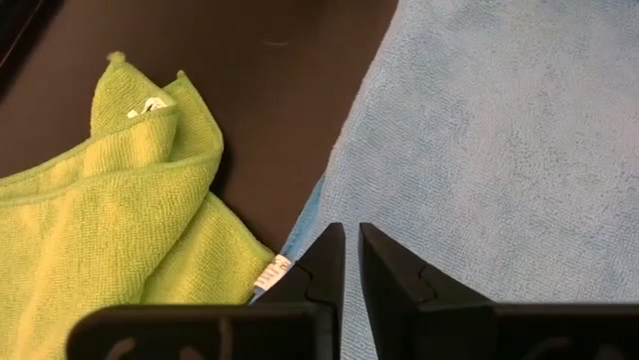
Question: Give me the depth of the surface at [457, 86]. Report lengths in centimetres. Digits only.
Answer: 20

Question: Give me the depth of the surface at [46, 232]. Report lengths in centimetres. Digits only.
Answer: 19

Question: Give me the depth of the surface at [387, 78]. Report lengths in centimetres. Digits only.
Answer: 21

